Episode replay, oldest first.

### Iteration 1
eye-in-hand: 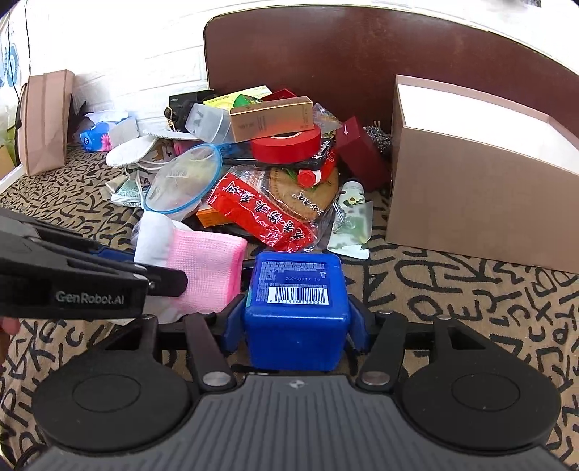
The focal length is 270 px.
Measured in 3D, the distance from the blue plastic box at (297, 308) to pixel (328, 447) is 7.8 cm.
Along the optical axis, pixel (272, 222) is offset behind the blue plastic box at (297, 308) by 11.6 cm.

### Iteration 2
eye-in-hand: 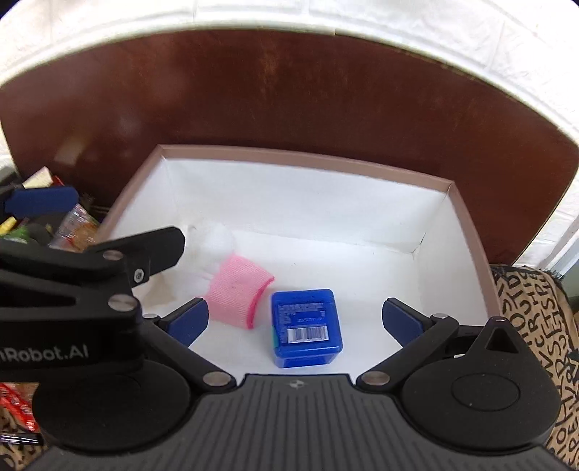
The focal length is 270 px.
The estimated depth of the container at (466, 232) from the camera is 21.0 cm.

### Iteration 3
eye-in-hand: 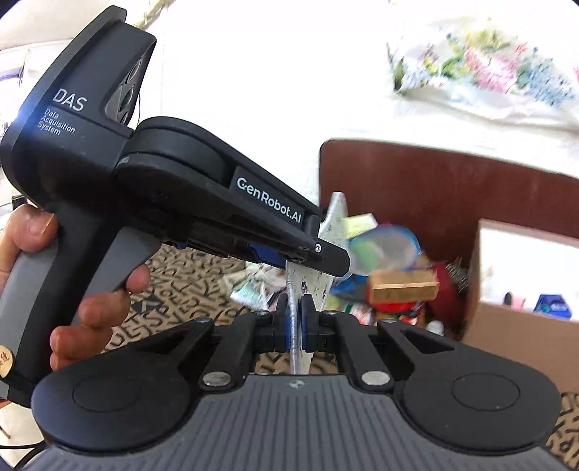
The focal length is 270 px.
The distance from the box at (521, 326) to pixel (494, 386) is 24.8 cm.

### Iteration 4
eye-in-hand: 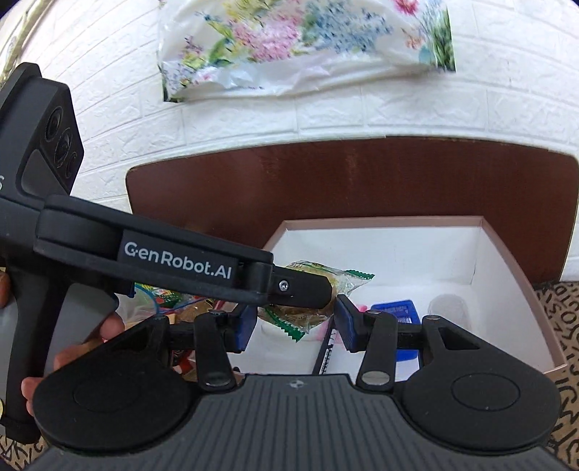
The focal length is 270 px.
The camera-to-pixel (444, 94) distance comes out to 31.4 cm.
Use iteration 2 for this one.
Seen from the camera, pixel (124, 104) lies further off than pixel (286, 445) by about 17.8 cm.
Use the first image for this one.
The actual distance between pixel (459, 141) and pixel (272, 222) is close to 16.4 cm.
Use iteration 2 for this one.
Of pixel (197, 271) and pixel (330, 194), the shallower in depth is pixel (197, 271).
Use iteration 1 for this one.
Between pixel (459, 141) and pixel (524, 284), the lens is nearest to pixel (459, 141).
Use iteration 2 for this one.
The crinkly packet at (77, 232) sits 23.5 cm from the camera.
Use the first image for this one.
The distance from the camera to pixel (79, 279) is 7.2 cm.
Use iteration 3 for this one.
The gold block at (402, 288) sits 28.6 cm from the camera.
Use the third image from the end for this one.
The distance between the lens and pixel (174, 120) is 23.5 cm.
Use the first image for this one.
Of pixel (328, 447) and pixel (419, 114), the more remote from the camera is pixel (419, 114).
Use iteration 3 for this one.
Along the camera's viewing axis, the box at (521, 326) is 19.7 cm out.
